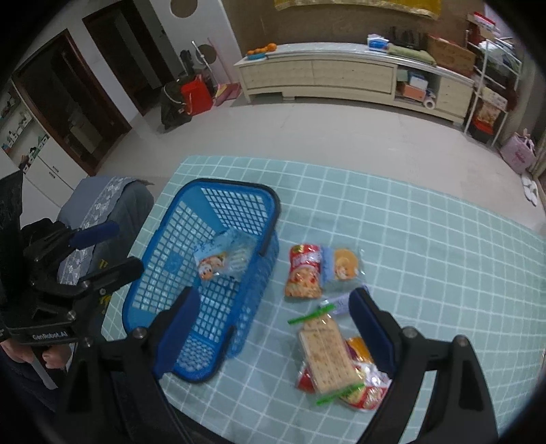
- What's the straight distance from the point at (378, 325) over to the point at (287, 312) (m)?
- 0.254 m
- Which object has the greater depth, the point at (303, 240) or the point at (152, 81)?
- The point at (152, 81)
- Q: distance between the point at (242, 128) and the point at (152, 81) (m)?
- 2.885 m
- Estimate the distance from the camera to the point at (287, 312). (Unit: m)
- 0.313 m
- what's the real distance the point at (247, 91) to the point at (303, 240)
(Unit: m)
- 1.527 m
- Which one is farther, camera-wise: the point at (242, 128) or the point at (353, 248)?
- The point at (242, 128)
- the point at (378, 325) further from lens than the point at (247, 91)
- No
